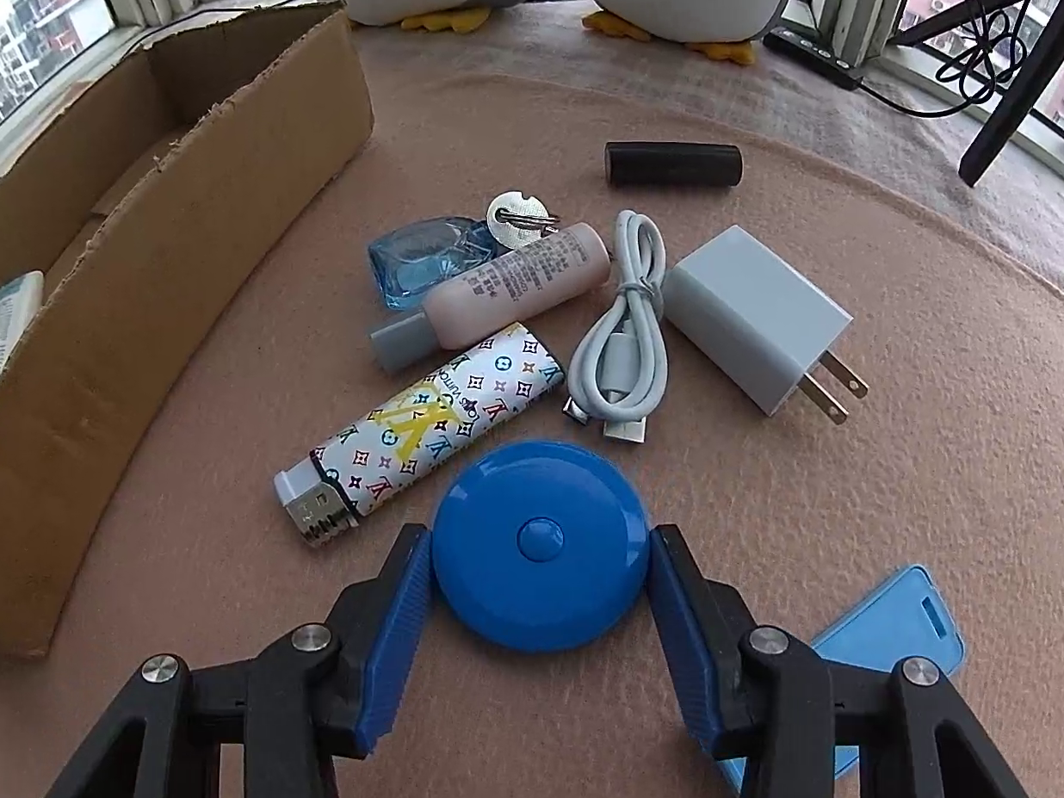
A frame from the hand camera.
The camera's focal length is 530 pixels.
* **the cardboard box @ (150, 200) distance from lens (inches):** 4.3
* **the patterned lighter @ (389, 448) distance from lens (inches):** 5.1
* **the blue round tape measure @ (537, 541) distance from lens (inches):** 4.3
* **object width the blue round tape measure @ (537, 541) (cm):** 4.7
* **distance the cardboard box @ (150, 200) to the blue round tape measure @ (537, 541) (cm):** 13.6
